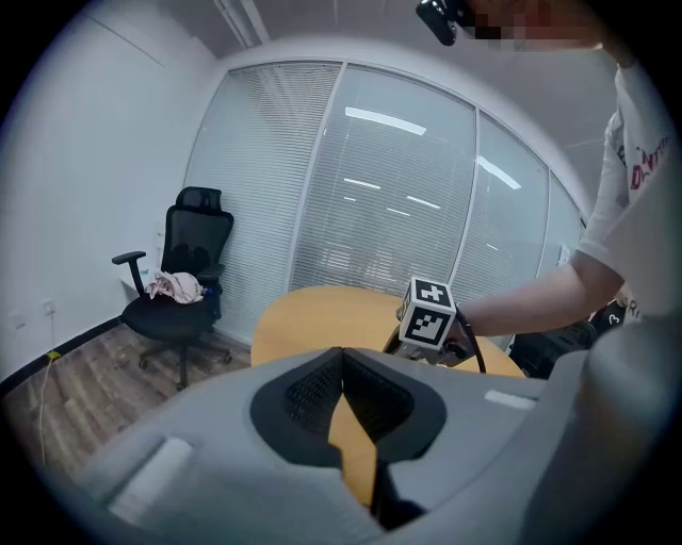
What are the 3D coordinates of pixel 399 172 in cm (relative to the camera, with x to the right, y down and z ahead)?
(37.7, -62.8, 91.6)

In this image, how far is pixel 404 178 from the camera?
922mm

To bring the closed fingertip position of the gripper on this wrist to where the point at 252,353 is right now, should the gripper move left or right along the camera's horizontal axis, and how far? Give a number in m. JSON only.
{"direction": "left", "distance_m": 0.197}

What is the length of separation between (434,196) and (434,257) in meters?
0.413

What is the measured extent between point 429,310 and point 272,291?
1122 millimetres

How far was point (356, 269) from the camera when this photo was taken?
1.053 meters

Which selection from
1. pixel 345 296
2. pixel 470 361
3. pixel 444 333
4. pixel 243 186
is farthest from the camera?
pixel 243 186

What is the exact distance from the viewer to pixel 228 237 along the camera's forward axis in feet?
3.446

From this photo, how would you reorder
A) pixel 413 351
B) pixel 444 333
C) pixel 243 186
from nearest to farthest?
pixel 444 333
pixel 413 351
pixel 243 186

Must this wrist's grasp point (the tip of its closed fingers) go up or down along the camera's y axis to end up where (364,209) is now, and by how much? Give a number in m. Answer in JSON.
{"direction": "up", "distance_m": 0.437}

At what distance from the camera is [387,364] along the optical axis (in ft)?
0.267

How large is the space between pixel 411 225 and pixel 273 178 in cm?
97.7

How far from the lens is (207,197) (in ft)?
2.851

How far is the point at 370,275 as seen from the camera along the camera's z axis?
41.56 inches

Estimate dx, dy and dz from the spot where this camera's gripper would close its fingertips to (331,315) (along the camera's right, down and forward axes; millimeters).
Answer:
(-40, 111, 449)

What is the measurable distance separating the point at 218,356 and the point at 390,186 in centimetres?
170.5

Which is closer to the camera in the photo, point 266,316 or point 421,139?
point 266,316

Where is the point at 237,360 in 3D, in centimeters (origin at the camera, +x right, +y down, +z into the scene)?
(-79.1, 69.4, 100.6)

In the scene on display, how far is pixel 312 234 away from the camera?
40.20 inches

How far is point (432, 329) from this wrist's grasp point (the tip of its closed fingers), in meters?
0.146

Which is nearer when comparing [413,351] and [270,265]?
[413,351]

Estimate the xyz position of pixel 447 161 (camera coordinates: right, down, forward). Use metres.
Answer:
(0.741, -0.760, 0.875)

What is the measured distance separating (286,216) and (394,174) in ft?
2.506

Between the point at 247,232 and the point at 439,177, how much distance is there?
1.390 meters

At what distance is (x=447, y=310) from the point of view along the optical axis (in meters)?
0.183

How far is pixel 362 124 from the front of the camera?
0.855m
